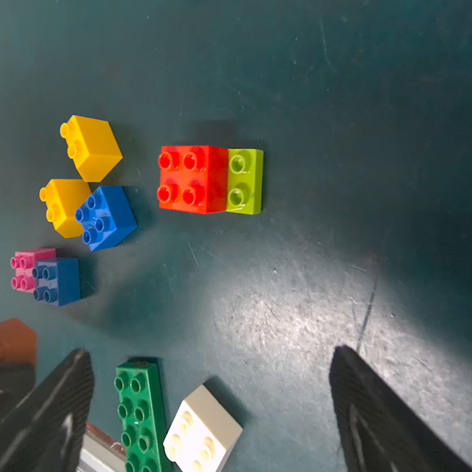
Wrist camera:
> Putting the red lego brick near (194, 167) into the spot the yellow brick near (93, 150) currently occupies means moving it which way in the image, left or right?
left
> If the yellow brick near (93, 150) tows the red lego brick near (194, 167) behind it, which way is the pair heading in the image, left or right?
left
